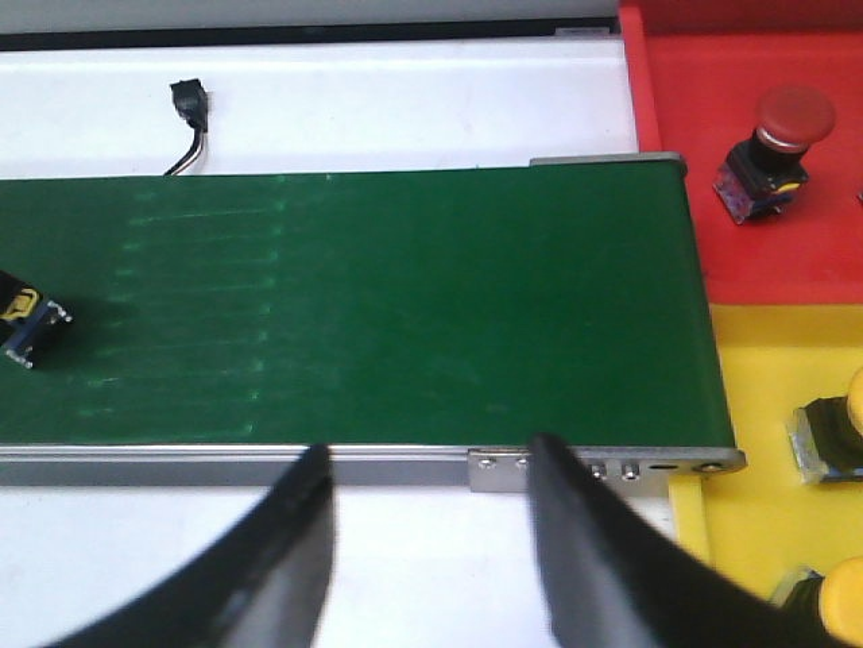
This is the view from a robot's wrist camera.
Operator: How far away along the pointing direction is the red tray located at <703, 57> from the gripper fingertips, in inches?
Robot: 15.4
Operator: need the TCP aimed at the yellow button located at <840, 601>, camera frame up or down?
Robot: down
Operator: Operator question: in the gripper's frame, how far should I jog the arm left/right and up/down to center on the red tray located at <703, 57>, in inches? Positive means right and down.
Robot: 7.2, -2.8
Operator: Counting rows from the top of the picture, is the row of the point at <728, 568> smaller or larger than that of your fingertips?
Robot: larger
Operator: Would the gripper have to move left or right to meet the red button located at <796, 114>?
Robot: right
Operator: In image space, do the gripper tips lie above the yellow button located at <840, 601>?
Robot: yes
